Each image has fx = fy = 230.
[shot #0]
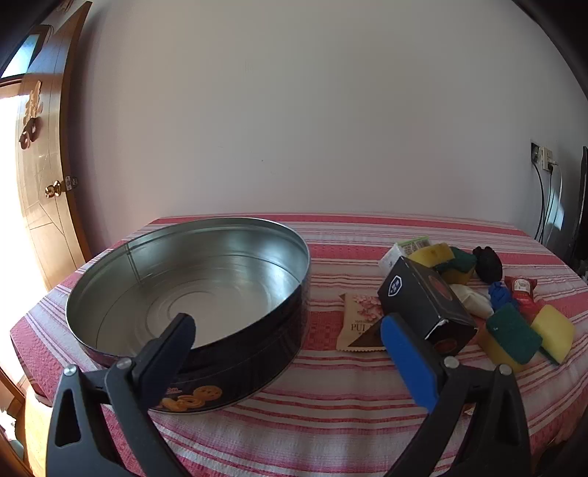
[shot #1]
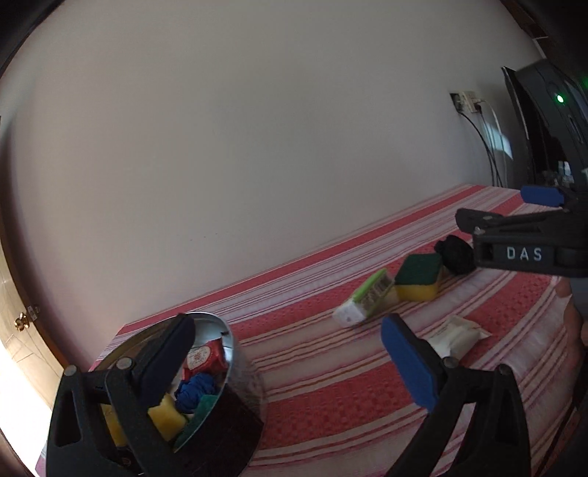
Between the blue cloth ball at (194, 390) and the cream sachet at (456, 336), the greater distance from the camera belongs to the blue cloth ball.
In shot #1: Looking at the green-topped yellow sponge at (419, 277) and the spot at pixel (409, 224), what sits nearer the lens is the green-topped yellow sponge at (419, 277).
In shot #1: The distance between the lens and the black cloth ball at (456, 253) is 22cm.
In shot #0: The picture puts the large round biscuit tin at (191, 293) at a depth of 27cm.
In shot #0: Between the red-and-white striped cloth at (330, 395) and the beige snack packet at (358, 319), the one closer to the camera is the red-and-white striped cloth.
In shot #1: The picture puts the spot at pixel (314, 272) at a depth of 41cm.
